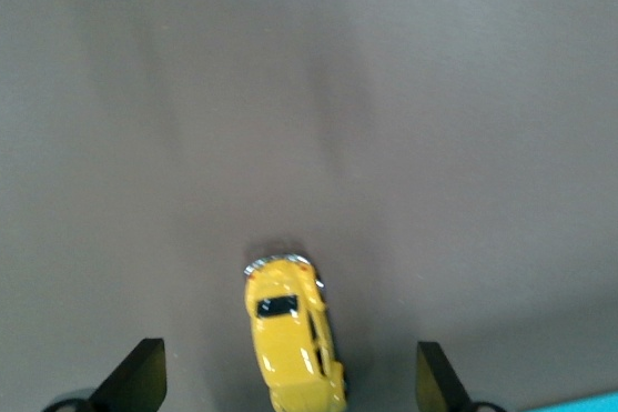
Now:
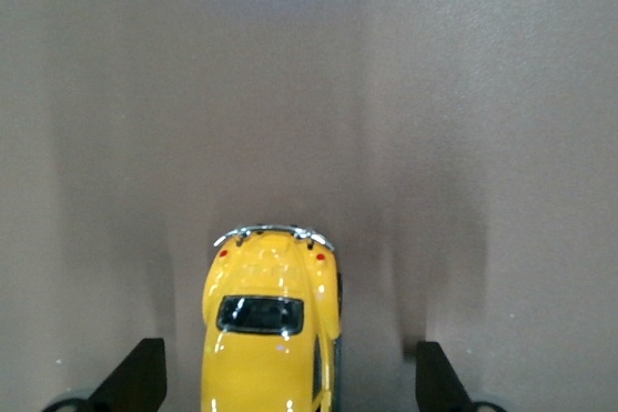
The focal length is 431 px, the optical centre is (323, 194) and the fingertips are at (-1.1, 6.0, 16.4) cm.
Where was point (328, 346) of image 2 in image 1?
[318, 315]
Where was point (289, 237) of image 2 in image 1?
[284, 261]
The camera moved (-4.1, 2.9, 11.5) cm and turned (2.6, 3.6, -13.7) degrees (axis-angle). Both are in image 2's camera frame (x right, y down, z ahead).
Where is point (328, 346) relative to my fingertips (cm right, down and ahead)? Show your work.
Same point in image 1: (318, 315)
Lens distortion: small
Without the rotation = (318, 315) rotated by (-2.6, -3.6, 13.7) degrees = (259, 329)
Shift in x = 259 - 328 = -69 px
Pixels from centre = 259 - 323 = -64 px
Depth = (focal length * move right - pixels from centre * move ahead) / shift = (431 * (-4.1) - (-64) * 11.5) / (-69) = (-1767.1 - (-736)) / (-69) = -1031.1 / (-69) = 14.9 cm
Right of the camera = (x - centre x) * depth / focal length = (328 - 323) * 14.9 / 431 = 0.2 cm
Down from the camera = (y - centre y) * depth / focal length = (346 - 194) * 14.9 / 431 = 5.3 cm
From the fingertips = (right, down, depth) - fingertips = (0.2, 5.3, 14.9) - (-1.1, 6.0, 16.4) = (1.3, -0.7, -1.5) cm
Between the fingers? yes
